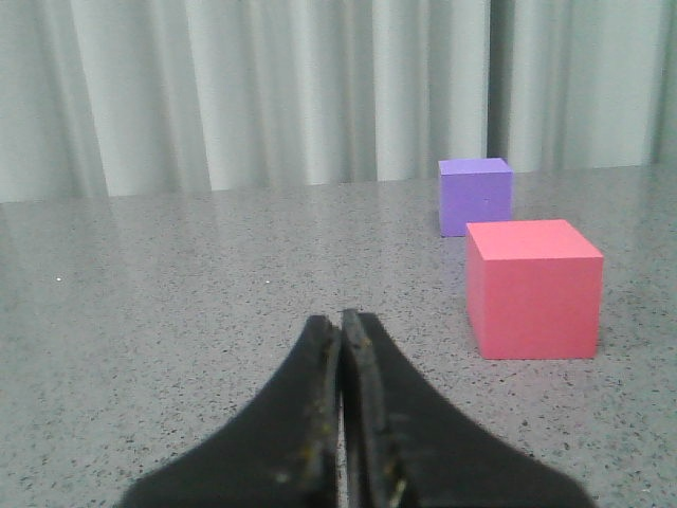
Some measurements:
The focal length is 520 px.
distance from the red-pink cube @ (534, 289) to the point at (133, 376) (cm) = 23
nearer of the point at (561, 420) and the point at (23, 158) = point at (561, 420)
the red-pink cube @ (534, 289) depth (cm) = 27
